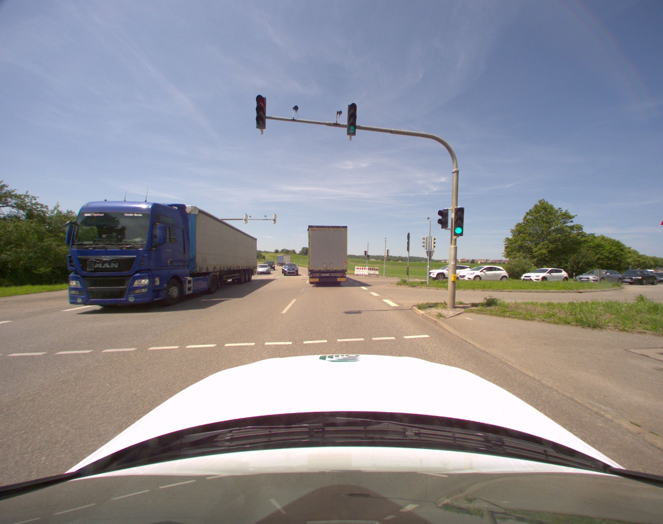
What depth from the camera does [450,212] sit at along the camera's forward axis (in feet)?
25.5

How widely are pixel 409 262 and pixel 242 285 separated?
12.4 m

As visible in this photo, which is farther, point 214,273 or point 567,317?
point 214,273

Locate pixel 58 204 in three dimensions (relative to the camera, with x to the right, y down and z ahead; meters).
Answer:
(-22.86, -4.60, 20.43)

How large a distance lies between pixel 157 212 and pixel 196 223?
2.41 m

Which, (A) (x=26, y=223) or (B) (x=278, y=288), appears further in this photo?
(A) (x=26, y=223)

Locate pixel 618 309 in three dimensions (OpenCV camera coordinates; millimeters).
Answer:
(7253, 1243, 6367)

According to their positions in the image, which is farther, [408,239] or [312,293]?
[408,239]

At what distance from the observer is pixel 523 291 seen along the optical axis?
47.0ft

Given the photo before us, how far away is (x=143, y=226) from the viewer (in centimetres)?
865

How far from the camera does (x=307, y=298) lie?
11.3 m

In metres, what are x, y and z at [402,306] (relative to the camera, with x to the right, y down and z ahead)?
(2.34, 1.60, 8.75)

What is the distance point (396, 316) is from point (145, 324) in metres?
6.78

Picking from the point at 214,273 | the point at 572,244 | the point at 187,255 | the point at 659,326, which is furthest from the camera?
the point at 572,244

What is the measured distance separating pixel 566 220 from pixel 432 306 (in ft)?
122

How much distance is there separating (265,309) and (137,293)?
448 centimetres

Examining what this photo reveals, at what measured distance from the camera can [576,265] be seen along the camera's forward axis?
41.6 m

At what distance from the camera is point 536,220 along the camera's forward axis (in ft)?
114

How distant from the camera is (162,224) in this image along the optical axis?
28.5 ft

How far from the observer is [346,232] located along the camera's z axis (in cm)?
1593

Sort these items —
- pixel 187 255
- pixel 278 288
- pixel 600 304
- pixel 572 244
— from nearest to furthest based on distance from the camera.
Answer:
pixel 600 304
pixel 187 255
pixel 278 288
pixel 572 244

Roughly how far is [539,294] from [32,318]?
2082cm

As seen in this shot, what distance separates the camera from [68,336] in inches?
212
